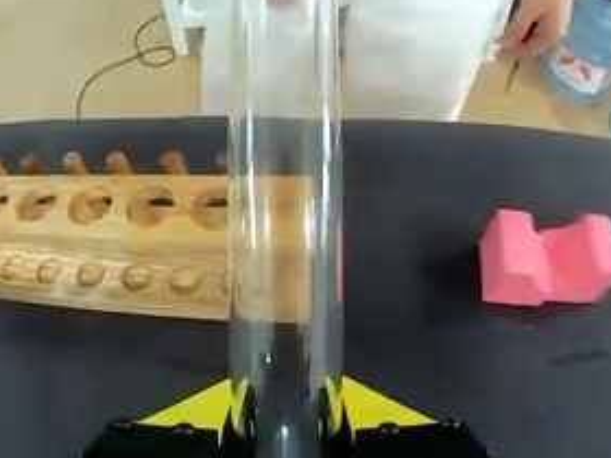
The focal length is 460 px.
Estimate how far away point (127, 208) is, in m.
0.189
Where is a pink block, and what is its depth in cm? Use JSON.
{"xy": [583, 251], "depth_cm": 23.2}
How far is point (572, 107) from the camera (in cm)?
142.1
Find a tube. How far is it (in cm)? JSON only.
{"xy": [282, 121], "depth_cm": 9.7}
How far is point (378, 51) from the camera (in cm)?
49.8
